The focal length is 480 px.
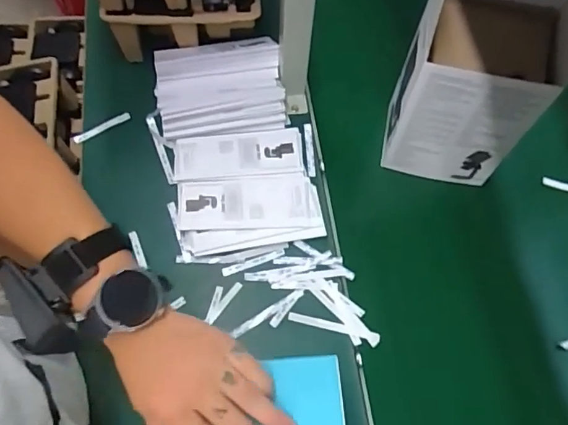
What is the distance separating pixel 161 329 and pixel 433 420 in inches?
22.97

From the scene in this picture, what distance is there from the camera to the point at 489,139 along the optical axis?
606 mm

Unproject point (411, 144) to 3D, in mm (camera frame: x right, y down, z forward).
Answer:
(172, -92, 651)

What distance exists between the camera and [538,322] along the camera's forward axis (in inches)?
30.54

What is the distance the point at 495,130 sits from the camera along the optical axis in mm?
585

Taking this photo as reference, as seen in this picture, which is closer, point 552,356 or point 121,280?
point 121,280

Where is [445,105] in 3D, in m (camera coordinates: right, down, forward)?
(0.189, -0.126, 0.566)

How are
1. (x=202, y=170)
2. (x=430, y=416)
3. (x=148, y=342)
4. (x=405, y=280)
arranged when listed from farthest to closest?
(x=405, y=280), (x=430, y=416), (x=202, y=170), (x=148, y=342)

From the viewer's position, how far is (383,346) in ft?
2.790

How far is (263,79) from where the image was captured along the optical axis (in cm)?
71.6

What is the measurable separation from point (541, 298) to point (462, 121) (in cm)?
37.9

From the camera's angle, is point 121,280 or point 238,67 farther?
point 238,67

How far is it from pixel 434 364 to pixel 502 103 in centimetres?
46.7

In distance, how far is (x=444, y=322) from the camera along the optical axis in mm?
830

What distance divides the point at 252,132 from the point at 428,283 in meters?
0.412

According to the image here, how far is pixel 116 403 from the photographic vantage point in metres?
0.577

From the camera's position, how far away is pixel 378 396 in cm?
81.9

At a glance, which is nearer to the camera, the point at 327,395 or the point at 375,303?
the point at 327,395

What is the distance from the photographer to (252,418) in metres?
0.349

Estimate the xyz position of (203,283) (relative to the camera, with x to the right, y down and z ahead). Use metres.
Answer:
(-0.107, 0.094, 0.641)

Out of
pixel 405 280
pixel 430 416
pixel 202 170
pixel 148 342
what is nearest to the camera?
pixel 148 342

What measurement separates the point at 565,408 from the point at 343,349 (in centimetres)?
37.4

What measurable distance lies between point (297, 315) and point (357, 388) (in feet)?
0.381
